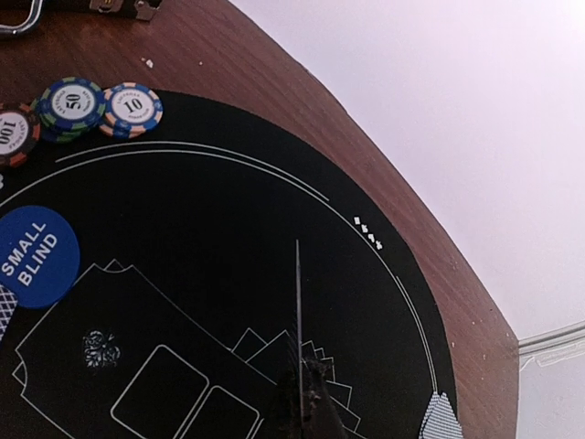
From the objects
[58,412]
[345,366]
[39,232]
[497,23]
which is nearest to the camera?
[58,412]

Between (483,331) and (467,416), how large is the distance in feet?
0.482

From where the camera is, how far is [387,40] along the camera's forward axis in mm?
296

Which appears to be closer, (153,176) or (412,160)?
(153,176)

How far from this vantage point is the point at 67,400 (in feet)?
0.303

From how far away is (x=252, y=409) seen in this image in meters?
0.146

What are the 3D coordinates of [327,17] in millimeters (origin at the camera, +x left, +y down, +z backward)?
(-35, -225, -301)

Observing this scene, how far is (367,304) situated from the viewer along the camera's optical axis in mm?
240

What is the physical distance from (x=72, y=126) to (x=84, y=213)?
0.049 meters

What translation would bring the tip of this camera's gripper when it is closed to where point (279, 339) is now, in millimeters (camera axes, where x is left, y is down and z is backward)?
(12, 19, -84)

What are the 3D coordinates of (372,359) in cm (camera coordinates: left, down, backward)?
(-5.8, 11.0, -21.8)

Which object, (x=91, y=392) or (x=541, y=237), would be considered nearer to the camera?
(x=91, y=392)

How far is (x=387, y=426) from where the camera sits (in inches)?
7.81

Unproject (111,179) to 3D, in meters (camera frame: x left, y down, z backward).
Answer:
(0.101, -0.020, -0.148)

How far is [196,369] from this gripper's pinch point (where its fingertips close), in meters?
0.073

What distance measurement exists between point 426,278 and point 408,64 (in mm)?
241

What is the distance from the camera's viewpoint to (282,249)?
0.207 metres

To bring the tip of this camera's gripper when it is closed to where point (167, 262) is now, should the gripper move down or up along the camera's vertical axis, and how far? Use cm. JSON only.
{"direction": "up", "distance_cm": 3.0}

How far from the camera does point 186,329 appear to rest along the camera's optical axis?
0.473 feet

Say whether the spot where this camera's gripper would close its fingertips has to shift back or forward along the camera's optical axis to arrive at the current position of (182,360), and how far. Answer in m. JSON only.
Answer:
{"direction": "forward", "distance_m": 0.044}

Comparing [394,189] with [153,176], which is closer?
[153,176]

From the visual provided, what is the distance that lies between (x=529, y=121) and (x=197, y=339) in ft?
1.298

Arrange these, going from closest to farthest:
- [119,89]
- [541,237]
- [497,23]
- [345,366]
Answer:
[119,89]
[345,366]
[497,23]
[541,237]

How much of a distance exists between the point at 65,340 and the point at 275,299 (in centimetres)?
12.2

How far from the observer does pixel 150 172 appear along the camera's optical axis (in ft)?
0.542

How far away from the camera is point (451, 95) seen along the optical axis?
309 mm

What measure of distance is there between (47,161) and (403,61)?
341mm
